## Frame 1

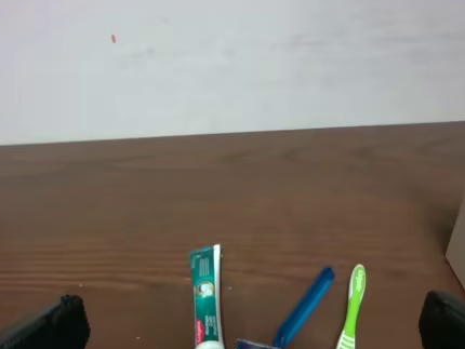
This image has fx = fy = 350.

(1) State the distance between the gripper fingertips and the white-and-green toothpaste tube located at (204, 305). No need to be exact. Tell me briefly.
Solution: Around 198 millimetres, I'd say.
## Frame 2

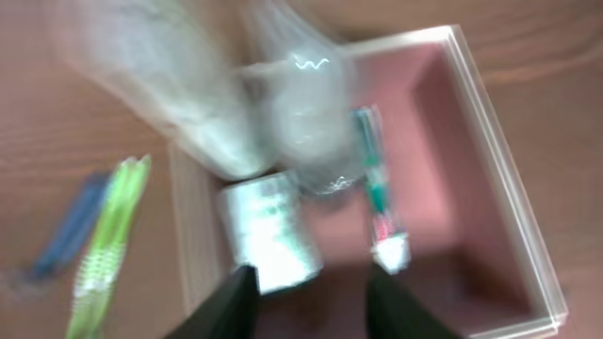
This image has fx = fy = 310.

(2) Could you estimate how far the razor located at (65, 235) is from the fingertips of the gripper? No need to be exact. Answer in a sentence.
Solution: It's 295 millimetres.
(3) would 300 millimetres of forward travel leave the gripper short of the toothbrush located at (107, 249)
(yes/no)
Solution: no
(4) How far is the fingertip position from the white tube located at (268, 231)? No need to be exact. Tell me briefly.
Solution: Around 144 millimetres, I'd say.
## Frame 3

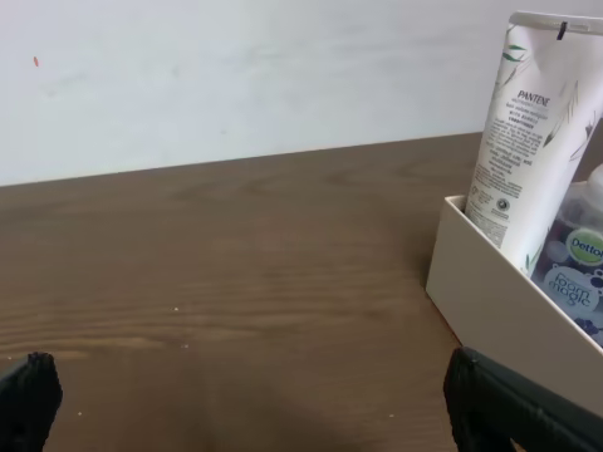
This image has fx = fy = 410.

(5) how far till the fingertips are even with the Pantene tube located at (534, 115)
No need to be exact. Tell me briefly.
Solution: Estimated 151 millimetres.
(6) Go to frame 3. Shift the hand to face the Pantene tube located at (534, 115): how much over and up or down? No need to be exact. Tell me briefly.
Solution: 158 millimetres right and 31 millimetres up, then it's aligned.
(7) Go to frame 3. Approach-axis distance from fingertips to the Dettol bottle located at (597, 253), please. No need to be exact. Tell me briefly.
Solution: 140 millimetres from the fingertips.
